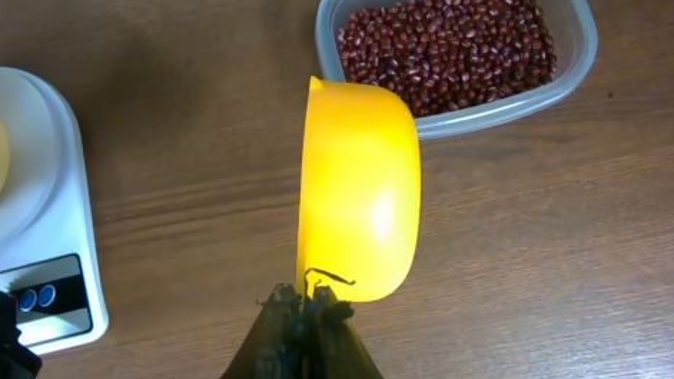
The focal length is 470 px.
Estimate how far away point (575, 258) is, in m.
0.311
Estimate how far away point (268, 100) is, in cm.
36.1
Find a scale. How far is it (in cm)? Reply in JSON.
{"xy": [20, 253], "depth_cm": 32.9}
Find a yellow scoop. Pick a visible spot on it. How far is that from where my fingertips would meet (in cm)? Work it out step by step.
Where the fingertips would meet: at (307, 308), depth ≈ 9.5 cm
Yellow scoop: at (361, 146), depth ≈ 10.2 cm
Ahead = object depth − fingertip depth = 10.2 − 9.5 = 0.7 cm
Right of the fingertips ≈ 1.2 cm
Down from the fingertips ≈ -3.3 cm
Distance = √(ahead² + right² + down²) = √(0.7² + 1.2² + (-3.3)²) = 3.6 cm
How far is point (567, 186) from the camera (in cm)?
32.2
